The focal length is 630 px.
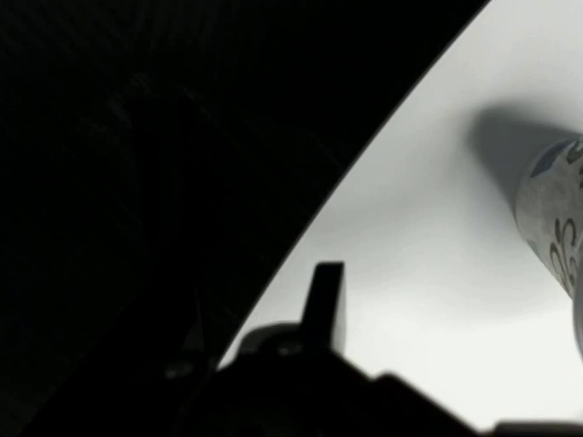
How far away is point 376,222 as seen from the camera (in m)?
0.268

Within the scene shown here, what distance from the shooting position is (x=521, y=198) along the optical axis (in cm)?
25.2

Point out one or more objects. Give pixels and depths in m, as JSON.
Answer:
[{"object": "coffee cup", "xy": [568, 206], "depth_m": 0.186}]

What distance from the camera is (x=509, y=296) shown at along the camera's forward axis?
27.2 cm

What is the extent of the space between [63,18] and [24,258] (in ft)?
1.242

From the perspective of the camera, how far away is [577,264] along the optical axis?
0.165 m

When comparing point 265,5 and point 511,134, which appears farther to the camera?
point 265,5

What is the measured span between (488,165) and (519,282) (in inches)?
2.19

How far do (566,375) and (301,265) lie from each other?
13.5cm

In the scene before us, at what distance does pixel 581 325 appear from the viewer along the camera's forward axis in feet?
0.523

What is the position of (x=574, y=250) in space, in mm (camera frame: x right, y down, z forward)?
(82, 9, 173)

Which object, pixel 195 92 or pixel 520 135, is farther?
pixel 195 92

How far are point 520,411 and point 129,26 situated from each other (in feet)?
2.864

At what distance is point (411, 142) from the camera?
0.260 m

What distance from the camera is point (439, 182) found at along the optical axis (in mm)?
262

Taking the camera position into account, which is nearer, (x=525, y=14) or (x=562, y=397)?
(x=525, y=14)

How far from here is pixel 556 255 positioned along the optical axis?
0.198 meters

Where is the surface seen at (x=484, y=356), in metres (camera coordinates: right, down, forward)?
(0.088, 0.064, 0.278)
